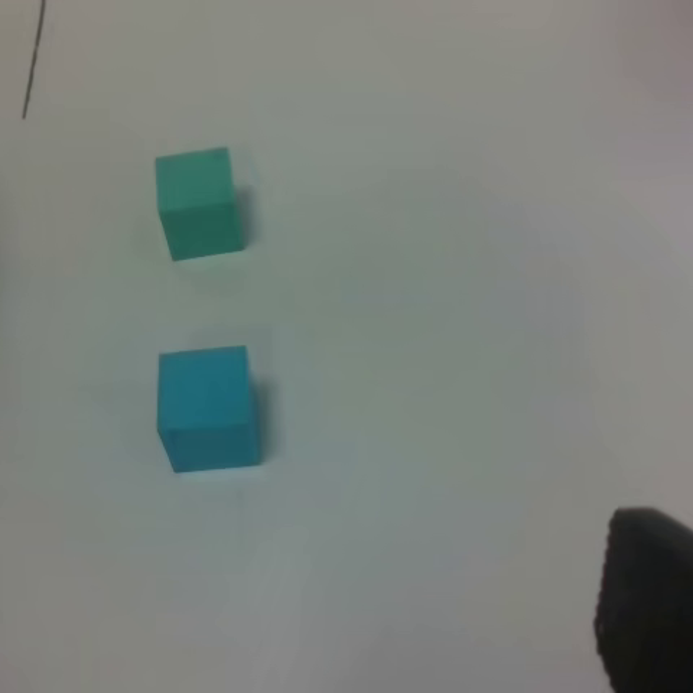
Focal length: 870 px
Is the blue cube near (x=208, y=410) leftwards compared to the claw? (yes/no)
Yes

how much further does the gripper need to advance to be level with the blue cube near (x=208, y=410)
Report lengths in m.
Approx. 0.233m

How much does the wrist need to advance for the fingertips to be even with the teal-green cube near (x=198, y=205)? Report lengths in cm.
Approx. 35.0cm

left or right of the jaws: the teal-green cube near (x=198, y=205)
Left

